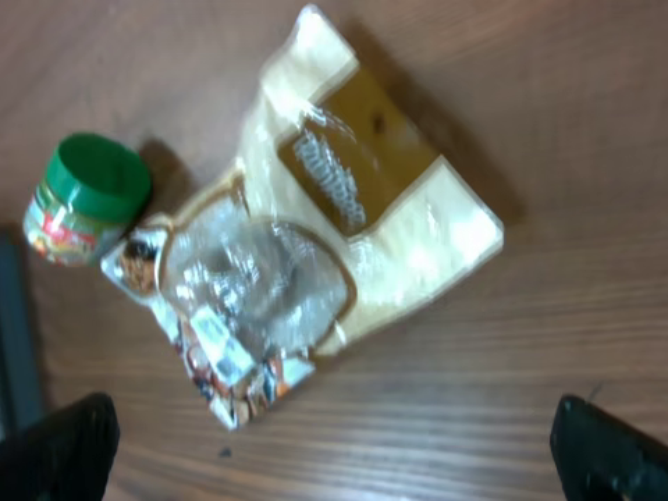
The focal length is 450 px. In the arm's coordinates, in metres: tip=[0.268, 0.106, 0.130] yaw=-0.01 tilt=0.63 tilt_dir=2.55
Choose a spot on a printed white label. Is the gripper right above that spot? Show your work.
Printed white label: pixel (233, 362)
Going straight down, the gripper lands at: (490, 300)
Gap right in the image: about -0.150 m
Gap up in the image: about -0.054 m
Image right, in the arm's axes = (cos(yaw), sin(yaw)) = (cos(-0.01), sin(-0.01)) = (1.000, -0.010)
Image up, in the arm's axes = (-sin(yaw), cos(yaw)) = (0.010, 1.000)
Move = gap right * image right + gap up * image up = -0.150 * (1.000, -0.010) + (-0.054) * (0.010, 1.000) = (-0.151, -0.052) m
Target = tip + move = (0.268, 0.106) + (-0.151, -0.052) = (0.117, 0.054) m
Length of the move = sqrt((-0.151)^2 + (-0.052)^2) = 0.160 m
Lined up (within 0.02 m)? 0.160 >= 0.02, so no
